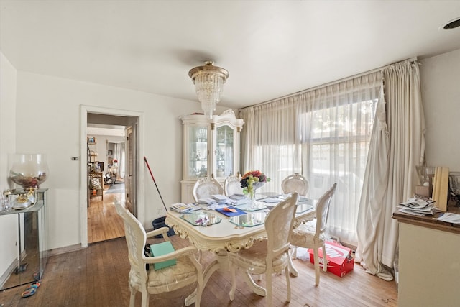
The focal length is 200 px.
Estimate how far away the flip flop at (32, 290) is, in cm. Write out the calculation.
Opposite edges: (22, 297), (40, 281)
Actual span ≈ 22.9 cm
Apparent span = √((40 − 22)² + (297 − 281)²) = 24 px
Distance = focal length × actual span ÷ apparent span = 200 × 22.9 ÷ 24 = 190.8 cm
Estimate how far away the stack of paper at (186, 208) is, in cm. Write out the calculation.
Opposite edges: (169, 206), (200, 209)
Actual span ≈ 32.0 cm
Apparent span = √((200 − 169)² + (209 − 206)²) = 31 px
Distance = focal length × actual span ÷ apparent span = 200 × 32.0 ÷ 31 = 206.5 cm
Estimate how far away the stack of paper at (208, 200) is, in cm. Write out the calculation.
Opposite edges: (198, 200), (216, 202)
Actual span ≈ 20.9 cm
Apparent span = √((216 − 198)² + (202 − 200)²) = 18 px
Distance = focal length × actual span ÷ apparent span = 200 × 20.9 ÷ 18 = 232.2 cm
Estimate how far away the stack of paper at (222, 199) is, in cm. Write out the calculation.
Opposite edges: (211, 196), (231, 203)
Actual span ≈ 25.1 cm
Apparent span = √((231 − 211)² + (203 − 196)²) = 21 px
Distance = focal length × actual span ÷ apparent span = 200 × 25.1 ÷ 21 = 239.0 cm
